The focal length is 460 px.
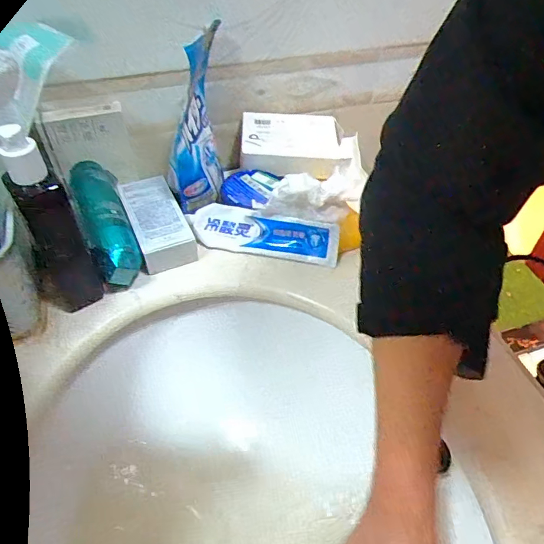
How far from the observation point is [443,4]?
0.519m

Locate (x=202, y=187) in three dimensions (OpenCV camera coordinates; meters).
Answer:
(-0.072, -0.088, 0.480)

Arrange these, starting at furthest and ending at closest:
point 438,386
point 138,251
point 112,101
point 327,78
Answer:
point 327,78
point 112,101
point 138,251
point 438,386

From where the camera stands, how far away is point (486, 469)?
339 mm

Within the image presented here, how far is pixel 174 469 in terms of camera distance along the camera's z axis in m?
0.460

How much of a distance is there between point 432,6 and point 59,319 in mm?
506

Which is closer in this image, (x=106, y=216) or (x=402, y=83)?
(x=106, y=216)

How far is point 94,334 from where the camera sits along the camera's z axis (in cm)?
41.2

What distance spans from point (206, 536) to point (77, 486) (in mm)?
129

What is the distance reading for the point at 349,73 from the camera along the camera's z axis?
54.9cm

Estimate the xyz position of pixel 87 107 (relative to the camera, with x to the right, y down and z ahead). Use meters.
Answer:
(-0.195, -0.174, 0.489)

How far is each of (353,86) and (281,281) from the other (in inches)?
10.76

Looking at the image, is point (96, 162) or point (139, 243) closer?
point (139, 243)

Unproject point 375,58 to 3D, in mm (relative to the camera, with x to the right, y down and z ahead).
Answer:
(123, -254, 550)

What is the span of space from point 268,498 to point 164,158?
0.389 meters

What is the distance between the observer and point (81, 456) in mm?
441

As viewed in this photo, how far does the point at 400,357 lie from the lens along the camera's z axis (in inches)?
11.33

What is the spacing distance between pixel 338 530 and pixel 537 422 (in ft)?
0.634

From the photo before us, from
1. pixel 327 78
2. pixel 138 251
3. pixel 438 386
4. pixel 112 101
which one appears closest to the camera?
pixel 438 386

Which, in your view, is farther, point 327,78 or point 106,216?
point 327,78

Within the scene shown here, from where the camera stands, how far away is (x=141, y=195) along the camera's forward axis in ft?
1.573

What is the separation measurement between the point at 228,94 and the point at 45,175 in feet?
0.837

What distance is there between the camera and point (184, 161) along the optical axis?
17.69 inches
